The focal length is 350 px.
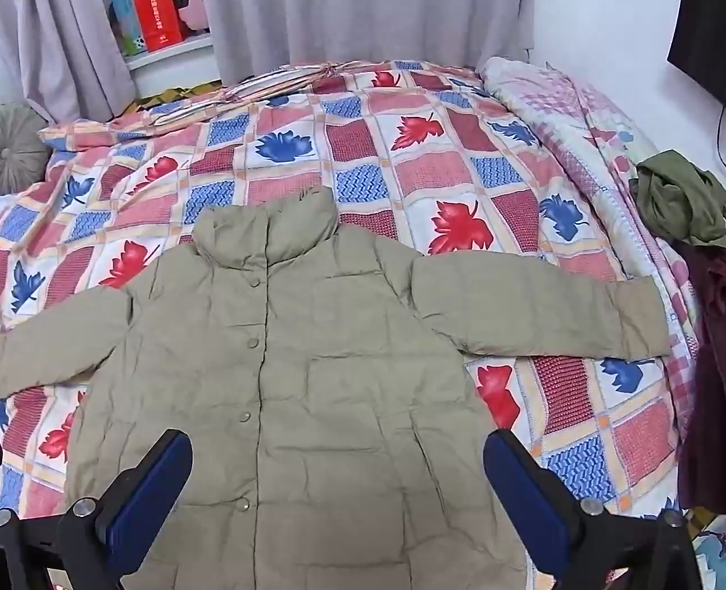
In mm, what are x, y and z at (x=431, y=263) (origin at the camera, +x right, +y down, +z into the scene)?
(99, -46, 494)

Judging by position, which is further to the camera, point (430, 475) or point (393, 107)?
point (393, 107)

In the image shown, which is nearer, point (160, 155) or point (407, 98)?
point (160, 155)

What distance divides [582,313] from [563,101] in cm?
70.5

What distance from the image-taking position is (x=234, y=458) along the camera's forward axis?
0.329 meters

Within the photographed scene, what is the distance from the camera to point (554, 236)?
56.2 centimetres

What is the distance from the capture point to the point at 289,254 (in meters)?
0.509

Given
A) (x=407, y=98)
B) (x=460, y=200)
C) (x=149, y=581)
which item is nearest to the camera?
(x=149, y=581)

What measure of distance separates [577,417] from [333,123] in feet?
2.477

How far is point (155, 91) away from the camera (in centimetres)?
96.9

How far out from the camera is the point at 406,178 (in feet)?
2.097

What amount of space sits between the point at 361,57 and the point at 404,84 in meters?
0.216

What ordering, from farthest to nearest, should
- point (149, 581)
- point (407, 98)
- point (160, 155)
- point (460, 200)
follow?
1. point (407, 98)
2. point (160, 155)
3. point (460, 200)
4. point (149, 581)

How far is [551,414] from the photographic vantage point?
1.224 feet

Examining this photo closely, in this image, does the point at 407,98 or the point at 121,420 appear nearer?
the point at 121,420

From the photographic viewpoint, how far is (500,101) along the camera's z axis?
872 mm

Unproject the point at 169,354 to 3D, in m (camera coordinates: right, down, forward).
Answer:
(-0.264, 0.077, 0.416)

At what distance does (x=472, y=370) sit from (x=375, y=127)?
580mm

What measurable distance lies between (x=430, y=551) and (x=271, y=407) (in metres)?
0.244

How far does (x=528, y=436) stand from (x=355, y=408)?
0.215 m

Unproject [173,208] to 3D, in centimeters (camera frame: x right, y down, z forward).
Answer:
(-36.9, -18.2, 59.8)

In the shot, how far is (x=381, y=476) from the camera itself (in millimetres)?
327

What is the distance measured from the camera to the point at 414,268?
1.613ft
